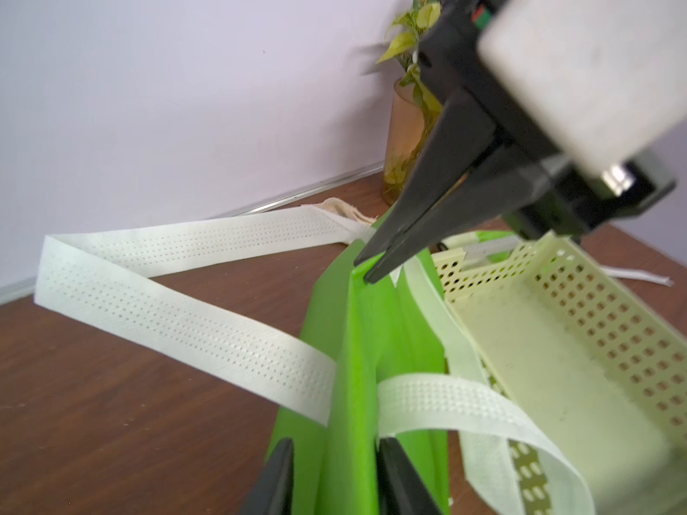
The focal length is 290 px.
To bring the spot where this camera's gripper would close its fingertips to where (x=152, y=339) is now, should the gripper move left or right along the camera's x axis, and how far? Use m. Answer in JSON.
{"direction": "left", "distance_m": 0.080}

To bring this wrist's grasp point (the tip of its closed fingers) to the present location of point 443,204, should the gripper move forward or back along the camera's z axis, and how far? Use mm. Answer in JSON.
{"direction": "forward", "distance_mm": 30}

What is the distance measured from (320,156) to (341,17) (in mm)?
195

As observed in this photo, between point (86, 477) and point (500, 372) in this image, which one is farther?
point (500, 372)

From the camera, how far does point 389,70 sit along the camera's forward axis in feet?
1.788

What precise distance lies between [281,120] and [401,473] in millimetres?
494

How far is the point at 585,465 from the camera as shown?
281 millimetres

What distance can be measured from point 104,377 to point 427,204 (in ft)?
1.219

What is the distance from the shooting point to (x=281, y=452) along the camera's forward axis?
0.079 meters

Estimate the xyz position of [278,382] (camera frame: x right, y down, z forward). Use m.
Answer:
(-0.025, 0.046, 0.108)

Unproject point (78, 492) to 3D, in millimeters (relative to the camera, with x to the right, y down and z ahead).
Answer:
(-235, 193, 231)

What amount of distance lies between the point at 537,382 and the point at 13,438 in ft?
1.797

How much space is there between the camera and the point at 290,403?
0.346 ft

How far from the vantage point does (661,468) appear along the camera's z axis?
11.22 inches

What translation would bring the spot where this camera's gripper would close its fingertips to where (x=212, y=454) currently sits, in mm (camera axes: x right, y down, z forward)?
(-122, 119, 168)

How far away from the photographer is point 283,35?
410 mm

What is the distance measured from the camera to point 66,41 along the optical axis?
29.5 centimetres

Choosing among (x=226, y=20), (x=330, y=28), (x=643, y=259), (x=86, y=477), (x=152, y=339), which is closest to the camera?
(x=152, y=339)

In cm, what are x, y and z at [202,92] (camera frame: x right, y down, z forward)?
(-18.8, -20.4, 39.0)

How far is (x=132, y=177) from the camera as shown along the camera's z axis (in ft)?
1.289

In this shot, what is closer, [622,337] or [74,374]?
[74,374]

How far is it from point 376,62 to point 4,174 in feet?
1.654

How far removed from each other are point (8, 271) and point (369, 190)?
549 mm

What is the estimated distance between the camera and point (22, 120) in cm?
30.4

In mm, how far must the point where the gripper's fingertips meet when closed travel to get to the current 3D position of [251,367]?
42

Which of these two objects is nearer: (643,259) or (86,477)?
(86,477)

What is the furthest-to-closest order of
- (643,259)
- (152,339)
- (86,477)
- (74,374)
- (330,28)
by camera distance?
(643,259), (330,28), (74,374), (86,477), (152,339)
